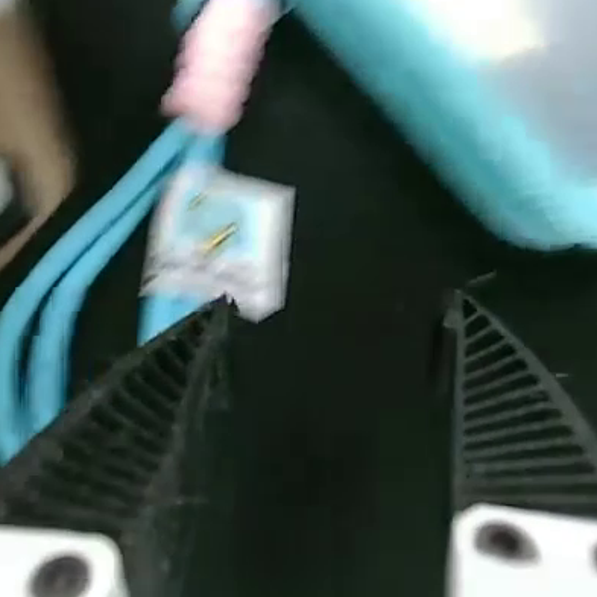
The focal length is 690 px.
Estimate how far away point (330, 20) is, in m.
0.170
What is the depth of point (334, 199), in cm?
17.0
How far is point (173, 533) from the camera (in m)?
0.095
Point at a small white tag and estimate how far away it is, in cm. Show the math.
Position in the image: (224, 224)
Opposite edges: (152, 223), (288, 258)
Size in the image = sqrt((288 - 152)^2 + (258 - 223)^2) = 140 px
Physical size: about 3.3 cm
Distance from the camera = focal length * physical size / size in the image = 690 * 3.3 / 140 = 16.3 cm
